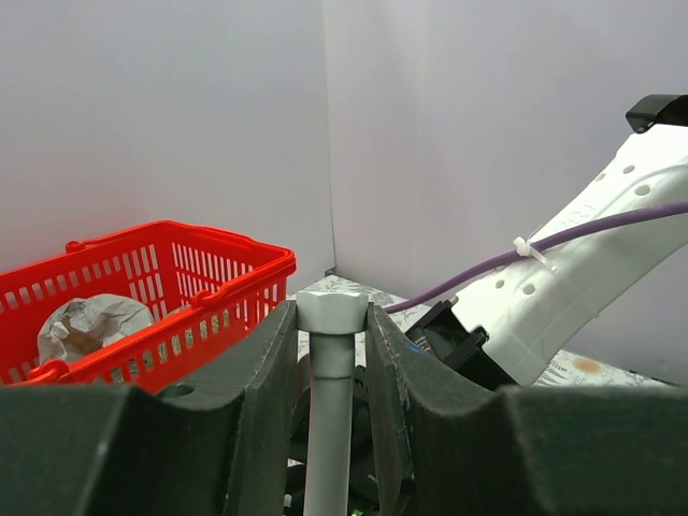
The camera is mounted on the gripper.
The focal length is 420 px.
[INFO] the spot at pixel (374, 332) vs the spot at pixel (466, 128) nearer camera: The spot at pixel (374, 332)
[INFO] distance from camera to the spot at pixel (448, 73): 74.1cm
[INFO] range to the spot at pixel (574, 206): 27.1cm
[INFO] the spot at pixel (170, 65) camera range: 67.9cm
